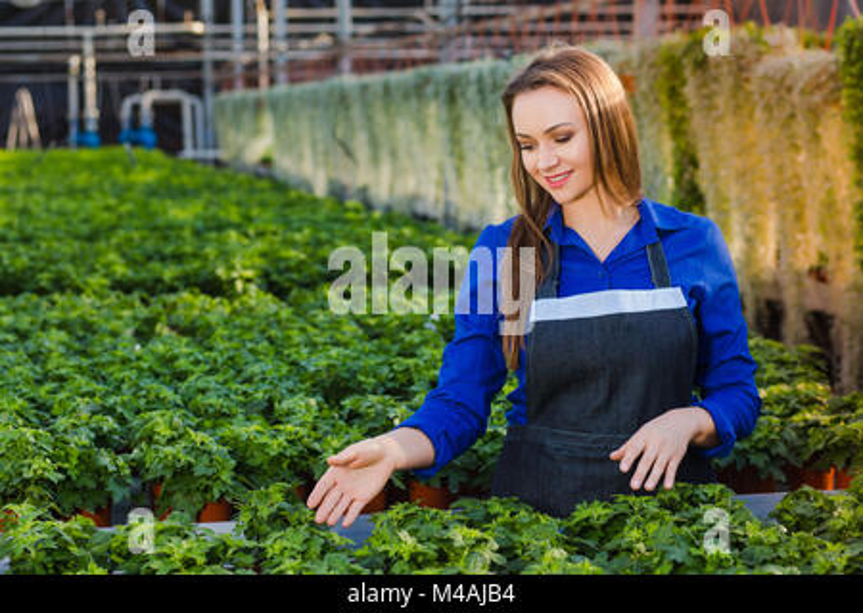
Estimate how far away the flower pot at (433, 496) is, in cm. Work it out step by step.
Edges: (408, 490), (452, 501)
True span ≈ 11.6 cm
Apparent span = √((452 − 408)² + (501 − 490)²) = 45 px
Focal length ≈ 1100 px
Distance from the camera = focal length × true span / apparent span = 1100 × 11.6 / 45 = 283.6 cm
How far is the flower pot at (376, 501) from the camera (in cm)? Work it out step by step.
Edges: (386, 489), (362, 513)
True span ≈ 8.8 cm
Apparent span = √((386 − 362)² + (513 − 489)²) = 34 px
Distance from the camera = focal length × true span / apparent span = 1100 × 8.8 / 34 = 284.7 cm
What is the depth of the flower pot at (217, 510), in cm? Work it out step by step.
Edges: (198, 514), (232, 510)
True span ≈ 8.2 cm
Apparent span = √((232 − 198)² + (514 − 510)²) = 34 px
Distance from the camera = focal length × true span / apparent span = 1100 × 8.2 / 34 = 265.3 cm
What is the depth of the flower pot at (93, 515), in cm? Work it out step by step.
Edges: (78, 513), (110, 512)
True span ≈ 7.8 cm
Apparent span = √((110 − 78)² + (513 − 512)²) = 32 px
Distance from the camera = focal length × true span / apparent span = 1100 × 7.8 / 32 = 268.1 cm
